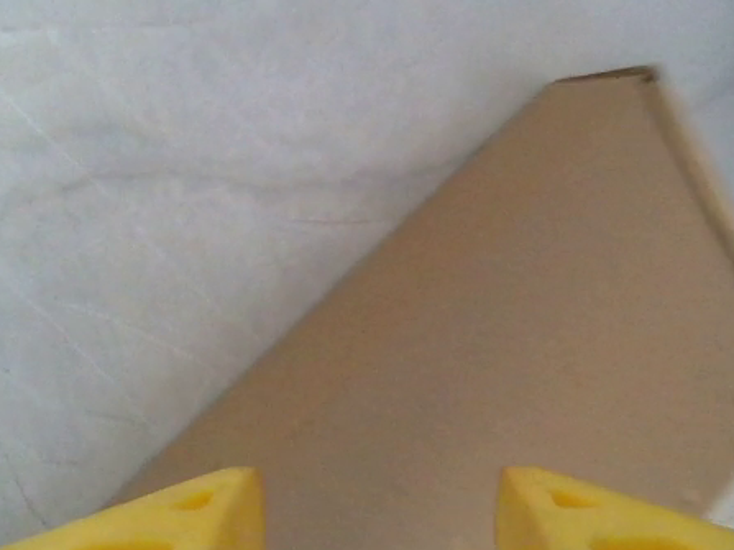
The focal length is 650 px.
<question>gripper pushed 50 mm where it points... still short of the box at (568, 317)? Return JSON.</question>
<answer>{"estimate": true}</answer>
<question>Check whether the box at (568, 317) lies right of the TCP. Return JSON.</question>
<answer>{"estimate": true}</answer>
